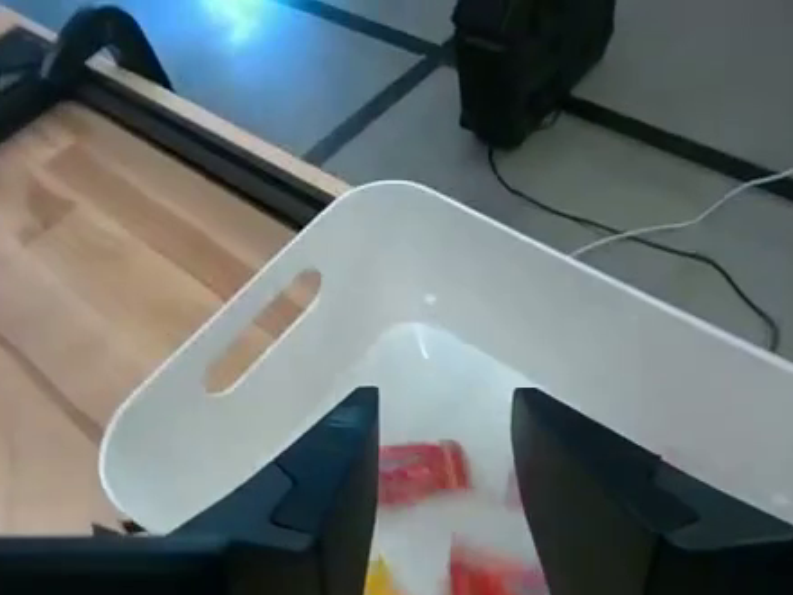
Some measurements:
(1) How far ahead of the fingertips, in the direction they point, is the white bin at (x=554, y=375), in m? Format: JSON
Solution: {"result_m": 0.113}
(2) How far is the white bin at (x=554, y=375) laterally from where the fingertips are, in m? Format: JSON Use signs: + is left.
Solution: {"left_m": -0.048}
